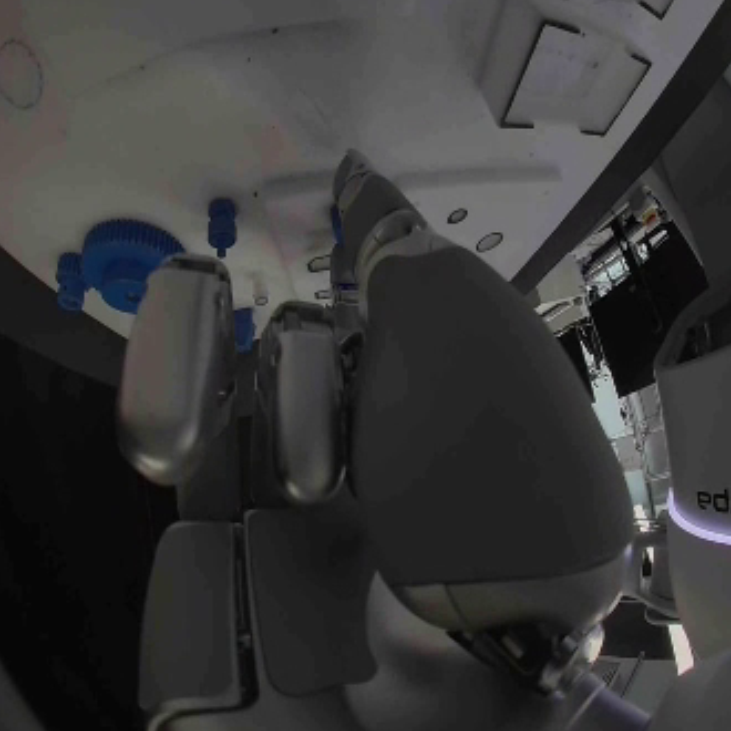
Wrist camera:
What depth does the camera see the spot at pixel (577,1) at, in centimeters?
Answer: about 5.1 centimeters
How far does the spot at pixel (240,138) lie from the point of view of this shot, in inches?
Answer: about 3.7 inches
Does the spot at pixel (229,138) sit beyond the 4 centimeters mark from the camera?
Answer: yes
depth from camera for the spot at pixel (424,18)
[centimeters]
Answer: about 6.6 centimeters
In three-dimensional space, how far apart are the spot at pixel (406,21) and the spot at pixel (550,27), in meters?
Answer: about 0.046 meters
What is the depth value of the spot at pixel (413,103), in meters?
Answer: about 0.095 meters
